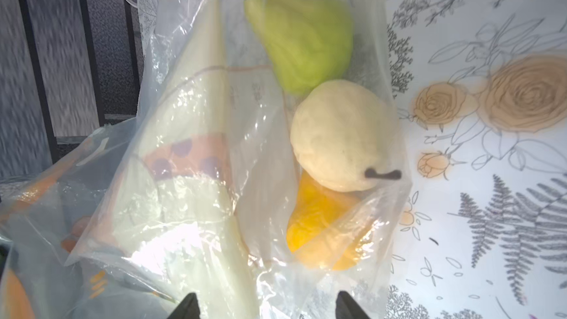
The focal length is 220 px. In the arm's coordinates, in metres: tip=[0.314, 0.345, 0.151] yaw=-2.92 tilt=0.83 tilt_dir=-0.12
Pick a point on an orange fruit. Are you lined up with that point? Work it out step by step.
Orange fruit: at (317, 229)
Going straight down, the gripper lands at: (382, 216)
Gap right in the image ≈ -0.018 m
Gap up in the image ≈ 0.005 m, ignoring height (the point only appears below the landing spot because of the viewpoint)
Image right, in the arm's axes = (cos(yaw), sin(yaw)) = (cos(-2.92), sin(-2.92)) = (-0.976, -0.220)
Image up, in the arm's axes = (-sin(yaw), cos(yaw)) = (0.220, -0.976)
Move = gap right * image right + gap up * image up = -0.018 * (-0.976, -0.220) + 0.005 * (0.220, -0.976) = (0.019, -0.001) m
New position = tip + move = (0.314, 0.345) + (0.019, -0.001) = (0.333, 0.344) m
Distance to move = sqrt(0.019^2 + (-0.001)^2) = 0.019 m
Lined up (within 0.02 m)? 0.019 < 0.02, so yes
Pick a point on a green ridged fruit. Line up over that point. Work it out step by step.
Green ridged fruit: at (301, 39)
Going straight down, the gripper lands at: (382, 216)
Gap right in the image ≈ -0.044 m
Gap up in the image ≈ 0.125 m
Image right, in the arm's axes = (cos(yaw), sin(yaw)) = (cos(-2.92), sin(-2.92)) = (-0.976, -0.220)
Image up, in the arm's axes = (-sin(yaw), cos(yaw)) = (0.220, -0.976)
Move = gap right * image right + gap up * image up = -0.044 * (-0.976, -0.220) + 0.125 * (0.220, -0.976) = (0.070, -0.112) m
New position = tip + move = (0.314, 0.345) + (0.070, -0.112) = (0.384, 0.233) m
Distance to move = sqrt(0.070^2 + (-0.112)^2) = 0.132 m
Lined up to begin with (within 0.02 m)? 0.132 >= 0.02, so no
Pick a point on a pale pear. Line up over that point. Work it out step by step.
Pale pear: at (341, 137)
Going straight down, the gripper lands at: (382, 216)
Gap right in the image ≈ -0.006 m
Gap up in the image ≈ 0.064 m
Image right, in the arm's axes = (cos(yaw), sin(yaw)) = (cos(-2.92), sin(-2.92)) = (-0.976, -0.220)
Image up, in the arm's axes = (-sin(yaw), cos(yaw)) = (0.220, -0.976)
Move = gap right * image right + gap up * image up = -0.006 * (-0.976, -0.220) + 0.064 * (0.220, -0.976) = (0.020, -0.061) m
New position = tip + move = (0.314, 0.345) + (0.020, -0.061) = (0.334, 0.284) m
Distance to move = sqrt(0.020^2 + (-0.061)^2) = 0.064 m
Lined up to begin with (within 0.02 m)? 0.064 >= 0.02, so no
